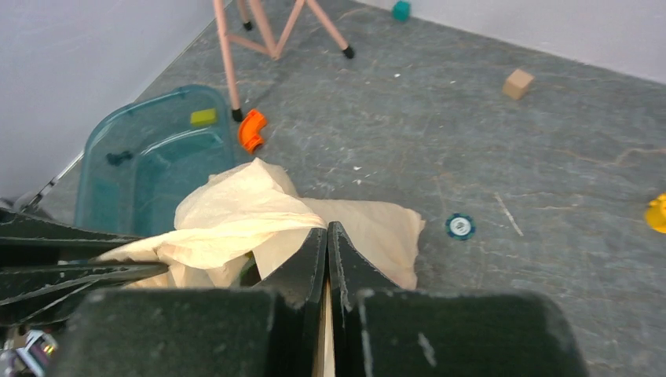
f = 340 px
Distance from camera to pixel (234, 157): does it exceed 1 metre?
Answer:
No.
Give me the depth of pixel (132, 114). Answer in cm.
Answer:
Approx. 59.0 centimetres.
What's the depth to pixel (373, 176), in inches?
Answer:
Approx. 21.1 inches.
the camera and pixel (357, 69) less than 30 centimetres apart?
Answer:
No.
